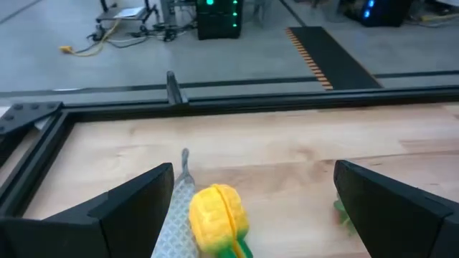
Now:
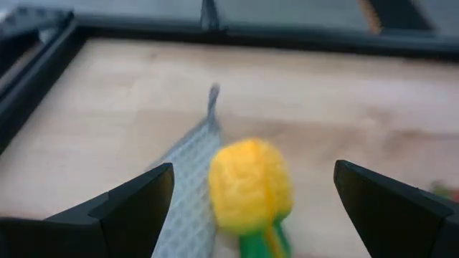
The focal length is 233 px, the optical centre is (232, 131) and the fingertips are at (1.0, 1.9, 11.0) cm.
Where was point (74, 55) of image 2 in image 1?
[66, 138]
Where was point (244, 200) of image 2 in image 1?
[214, 226]
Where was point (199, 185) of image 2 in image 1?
[182, 224]
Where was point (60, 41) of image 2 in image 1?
[57, 127]
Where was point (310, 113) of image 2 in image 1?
[257, 158]
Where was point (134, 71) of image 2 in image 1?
[118, 145]
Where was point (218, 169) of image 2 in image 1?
[194, 208]
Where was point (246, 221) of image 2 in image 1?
[218, 240]
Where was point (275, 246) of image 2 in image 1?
[240, 254]
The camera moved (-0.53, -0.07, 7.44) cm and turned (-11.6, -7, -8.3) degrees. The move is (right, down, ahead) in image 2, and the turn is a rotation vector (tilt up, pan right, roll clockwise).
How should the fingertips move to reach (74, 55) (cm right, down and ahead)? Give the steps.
Same point in image 1: (66, 138)
Lens distortion: small
Corrected for the turn = (66, 138) rotated by (11.6, 7, 8.3) degrees = (106, 71)
Shift in x = 106 − 74 = 32 px
Pixels from centre = 106 − 232 = -126 px
Depth = (focal length × move right − pixels from centre × move ahead) ÷ shift = (233 × (-0.53) − (-126) × 7.44) ÷ 32 = (-123.49 − (-937.44)) ÷ 32 = 813.95 ÷ 32 = 25.4 cm
Right of the camera = (x − centre x) × depth ÷ focal length = (74 − 232) × 25.4 ÷ 233 = -17.2 cm
Down from the camera = (y − centre y) × depth ÷ focal length = (55 − 131) × 25.4 ÷ 233 = -8.3 cm
From the fingertips = (right, down, depth) − fingertips = (-17.2, -8.3, 25.4) − (1.0, 1.9, 11.0) = (-18.2, -10.2, 14.4) cm
Between the fingers? no
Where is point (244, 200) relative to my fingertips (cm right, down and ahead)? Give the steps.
Same point in image 1: (214, 226)
Lens distortion: small
Corrected for the turn = (214, 226) rotated by (11.6, 7, 8.3) degrees = (233, 173)
Shift in y = 173 − 200 = -27 px
Pixels from centre = 173 − 131 = 42 px
Depth = (focal length × move down − pixels from centre × move ahead) ÷ shift = (233 × (-0.07) − 42 × 7.44) ÷ (-27) = (-16.31 − 312.48) ÷ (-27) = -328.79 ÷ (-27) = 12.2 cm
Right of the camera = (x − centre x) × depth ÷ focal length = (244 − 232) × 12.2 ÷ 233 = 0.6 cm
Down from the camera = (y − centre y) × depth ÷ focal length = (200 − 131) × 12.2 ÷ 233 = 3.6 cm
From the fingertips = (right, down, depth) − fingertips = (0.6, 3.6, 12.2) − (1.0, 1.9, 11.0) = (-0.4, 1.7, 1.2) cm
Between the fingers? no
